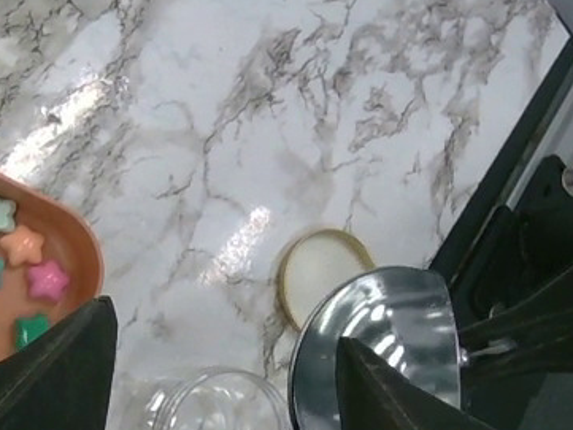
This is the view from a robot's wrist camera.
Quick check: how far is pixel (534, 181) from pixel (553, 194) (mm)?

About 24 mm, straight-line.

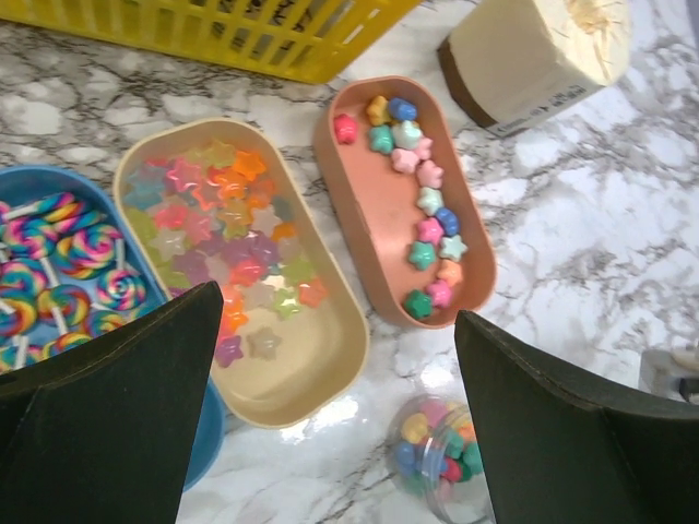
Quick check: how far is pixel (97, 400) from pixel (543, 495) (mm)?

About 87 mm, straight-line.

